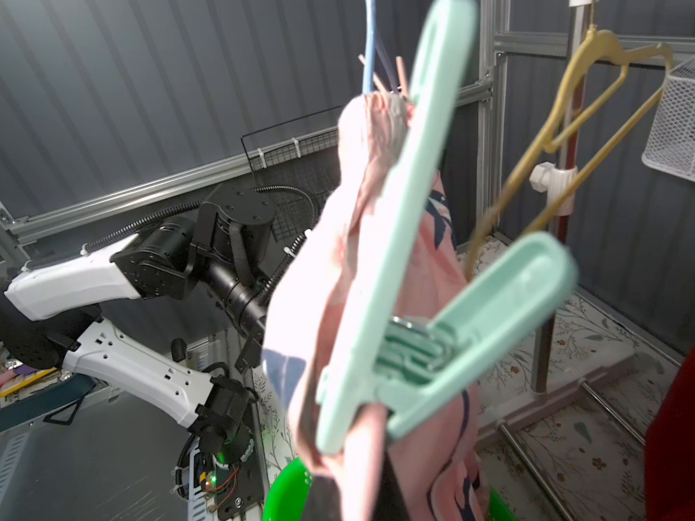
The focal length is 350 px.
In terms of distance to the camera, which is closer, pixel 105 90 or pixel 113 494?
pixel 105 90

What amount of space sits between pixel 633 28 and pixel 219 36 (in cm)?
67.5

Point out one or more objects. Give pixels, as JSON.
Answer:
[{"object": "mint clothespin", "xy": [414, 360]}]

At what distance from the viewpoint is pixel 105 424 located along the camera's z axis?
0.775 m

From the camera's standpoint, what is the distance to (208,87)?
0.636 meters

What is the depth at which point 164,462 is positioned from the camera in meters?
0.682

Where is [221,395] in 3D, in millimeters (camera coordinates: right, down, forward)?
(-200, 199, 577)

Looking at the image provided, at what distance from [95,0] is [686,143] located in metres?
0.845

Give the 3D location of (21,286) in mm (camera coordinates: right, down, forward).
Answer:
(-382, 27, 426)

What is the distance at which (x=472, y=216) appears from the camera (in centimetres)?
100.0

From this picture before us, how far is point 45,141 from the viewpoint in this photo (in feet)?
1.975

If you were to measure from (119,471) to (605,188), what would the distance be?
1.045m

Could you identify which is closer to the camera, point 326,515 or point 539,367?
point 326,515

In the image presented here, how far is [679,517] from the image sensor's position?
14.29 inches

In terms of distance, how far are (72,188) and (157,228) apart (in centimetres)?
38.9

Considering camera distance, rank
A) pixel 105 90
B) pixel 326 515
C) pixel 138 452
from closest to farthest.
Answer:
pixel 326 515 → pixel 105 90 → pixel 138 452

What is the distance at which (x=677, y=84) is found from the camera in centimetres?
39.8

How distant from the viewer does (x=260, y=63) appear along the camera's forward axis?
2.108 feet
